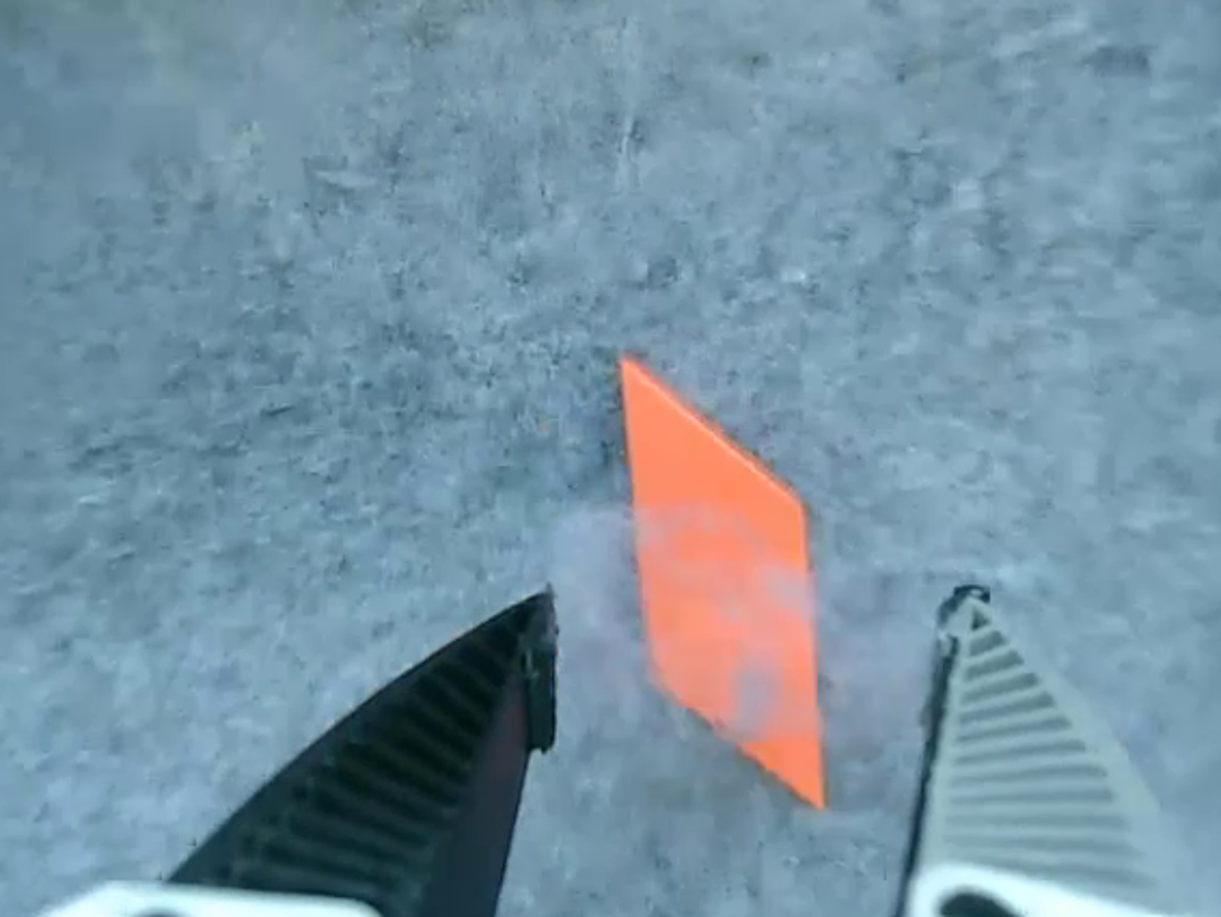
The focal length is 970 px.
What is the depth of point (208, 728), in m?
0.17
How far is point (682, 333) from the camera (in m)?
0.15
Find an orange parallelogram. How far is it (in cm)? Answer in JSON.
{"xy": [725, 579], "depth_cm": 15.0}
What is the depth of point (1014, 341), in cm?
14.1
